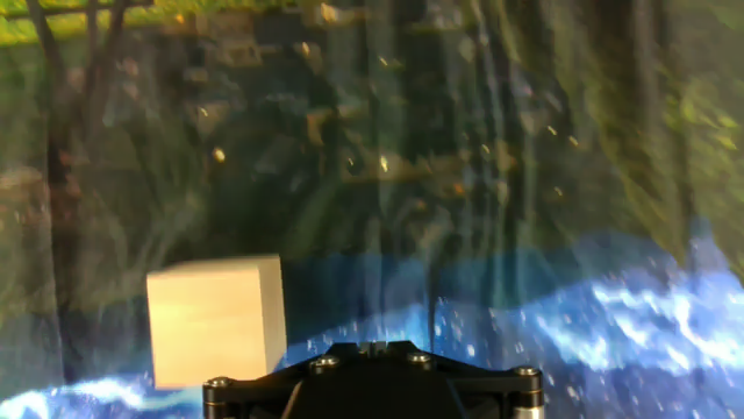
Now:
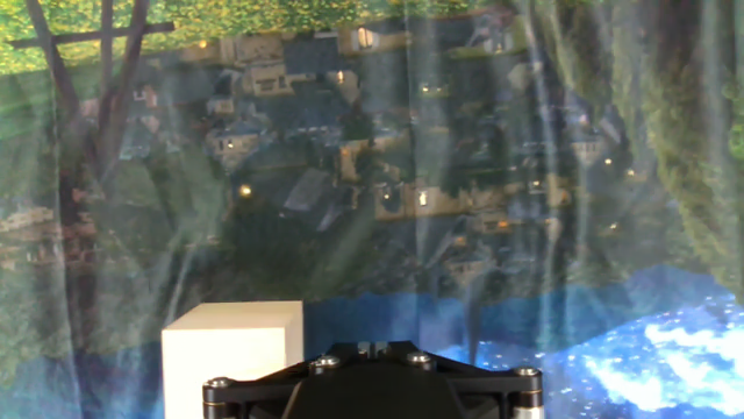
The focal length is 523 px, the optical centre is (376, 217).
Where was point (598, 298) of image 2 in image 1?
[546, 259]
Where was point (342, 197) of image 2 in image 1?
[309, 161]
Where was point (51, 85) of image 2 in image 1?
[41, 56]
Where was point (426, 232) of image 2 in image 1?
[388, 195]
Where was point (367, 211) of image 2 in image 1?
[333, 175]
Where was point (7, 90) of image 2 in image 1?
[2, 60]
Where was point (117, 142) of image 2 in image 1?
[101, 108]
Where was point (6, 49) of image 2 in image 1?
[0, 21]
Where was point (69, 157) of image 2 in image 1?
[55, 123]
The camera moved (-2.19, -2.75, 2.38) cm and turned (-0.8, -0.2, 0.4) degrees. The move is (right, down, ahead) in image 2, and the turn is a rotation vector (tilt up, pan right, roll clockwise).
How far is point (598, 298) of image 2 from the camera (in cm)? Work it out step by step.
Match in image 1: (546, 259)
Lens distortion: small
Corrected for the turn = (546, 259) rotated by (0.8, 0.2, -0.4) degrees = (548, 251)
Shift in x = 548 - 598 = -50 px
Pixels from centre = 548 - 376 = 172 px
Depth = (focal length · move right - pixels from centre · move ahead) / shift = (523 · (-2.19) - 172 · 2.38) / (-50) = (-1145.37 - 409.36) / (-50) = -1554.73 / (-50) = 31.1 cm
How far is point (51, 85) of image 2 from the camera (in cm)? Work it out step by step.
Match in image 1: (41, 56)
Lens distortion: small
Corrected for the turn = (41, 56) rotated by (0.8, 0.2, -0.4) degrees = (41, 51)
Shift in y = 51 - 85 = -34 px
Pixels from centre = 51 - 217 = -166 px
Depth = (focal length · move down - pixels from centre · move ahead) / shift = (523 · (-2.75) - (-166) · 2.38) / (-34) = (-1438.25 - (-395.08)) / (-34) = -1043.17 / (-34) = 30.7 cm
